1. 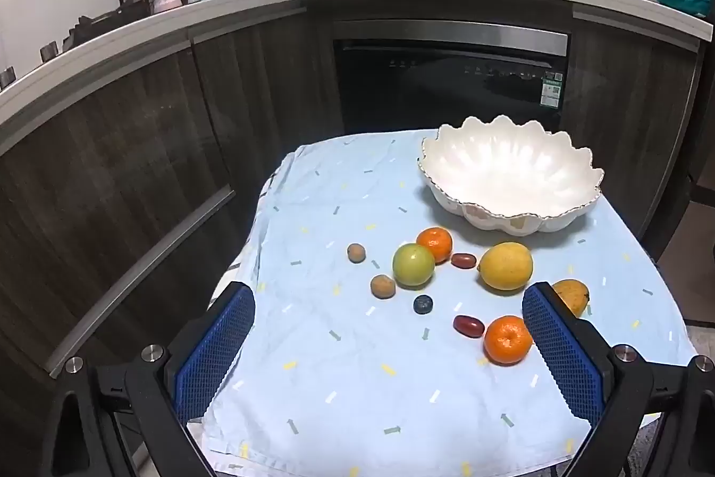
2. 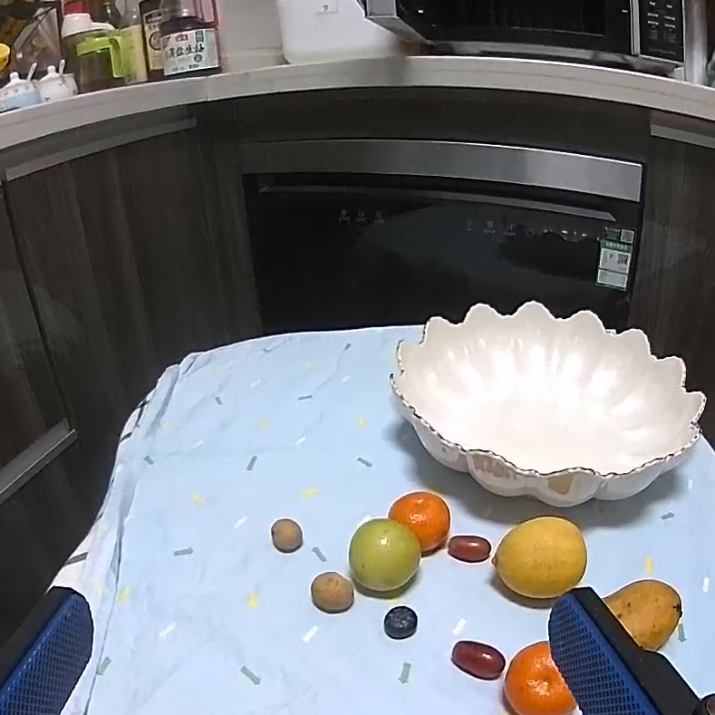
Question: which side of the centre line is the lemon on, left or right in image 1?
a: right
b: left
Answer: a: right

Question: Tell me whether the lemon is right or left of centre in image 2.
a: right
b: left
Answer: a: right

